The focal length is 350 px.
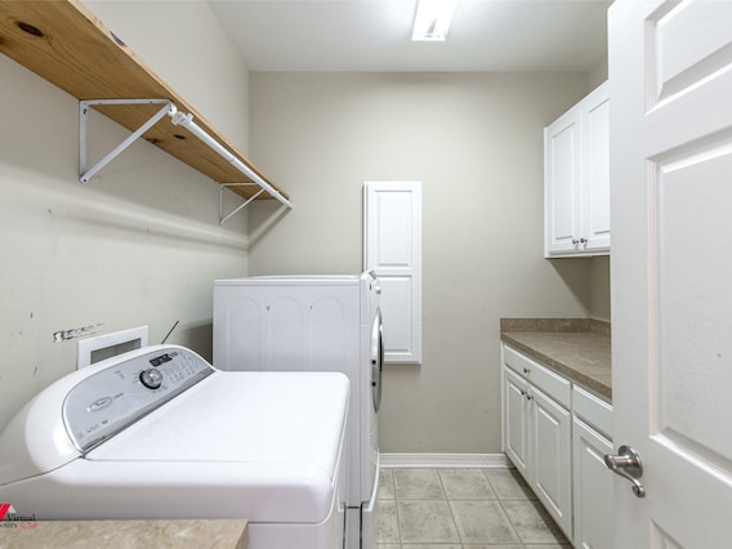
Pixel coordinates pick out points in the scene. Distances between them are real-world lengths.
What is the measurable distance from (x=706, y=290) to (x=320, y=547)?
86cm

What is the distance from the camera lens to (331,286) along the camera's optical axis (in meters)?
1.51

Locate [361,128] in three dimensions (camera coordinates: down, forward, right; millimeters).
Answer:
(-1058, 2524, -31)

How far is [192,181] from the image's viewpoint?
5.65 ft

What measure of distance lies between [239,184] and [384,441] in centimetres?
197

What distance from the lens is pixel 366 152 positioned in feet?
8.28

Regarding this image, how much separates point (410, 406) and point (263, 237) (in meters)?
1.61

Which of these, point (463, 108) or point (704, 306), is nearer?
point (704, 306)

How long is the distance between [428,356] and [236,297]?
148 centimetres

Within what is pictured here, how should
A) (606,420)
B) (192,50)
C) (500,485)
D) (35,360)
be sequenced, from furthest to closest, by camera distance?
1. (500,485)
2. (192,50)
3. (606,420)
4. (35,360)

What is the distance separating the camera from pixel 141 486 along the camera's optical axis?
65cm

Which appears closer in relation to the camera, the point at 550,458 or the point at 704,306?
the point at 704,306

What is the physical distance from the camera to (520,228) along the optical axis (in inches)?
98.8

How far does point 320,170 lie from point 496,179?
1.28 meters

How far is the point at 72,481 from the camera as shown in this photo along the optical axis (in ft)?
2.16

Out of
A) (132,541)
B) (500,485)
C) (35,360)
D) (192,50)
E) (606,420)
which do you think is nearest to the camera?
(132,541)

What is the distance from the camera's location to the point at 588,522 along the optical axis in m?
1.47

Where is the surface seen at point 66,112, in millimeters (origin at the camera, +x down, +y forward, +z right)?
(-464, 1018, -859)

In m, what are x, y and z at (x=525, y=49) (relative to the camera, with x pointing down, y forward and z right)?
(-1.47, 2.26, 1.04)

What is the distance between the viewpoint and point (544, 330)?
8.09ft

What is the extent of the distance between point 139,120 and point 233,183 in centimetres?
87

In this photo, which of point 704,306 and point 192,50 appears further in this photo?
point 192,50

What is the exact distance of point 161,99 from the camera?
3.35 feet
